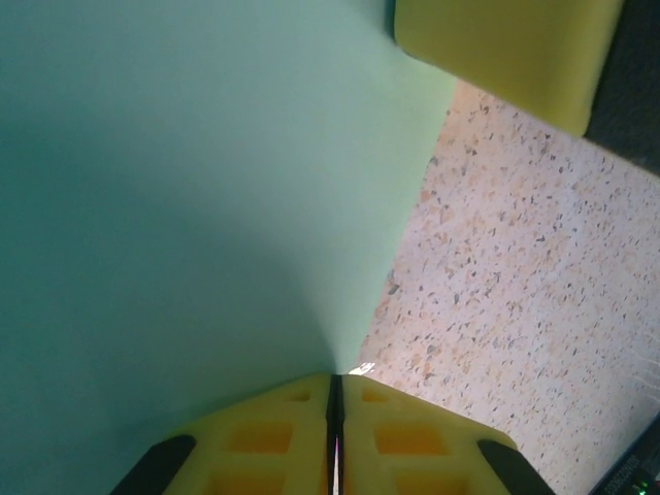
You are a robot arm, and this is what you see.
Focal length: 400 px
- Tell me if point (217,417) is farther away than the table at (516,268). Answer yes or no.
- no
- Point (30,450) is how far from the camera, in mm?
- The depth is 60 mm.
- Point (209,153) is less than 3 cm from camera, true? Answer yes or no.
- no
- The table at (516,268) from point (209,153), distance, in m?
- I get 0.104 m.
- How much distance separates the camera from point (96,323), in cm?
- I'd estimate 6.0 cm.
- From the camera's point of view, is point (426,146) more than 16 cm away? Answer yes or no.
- no
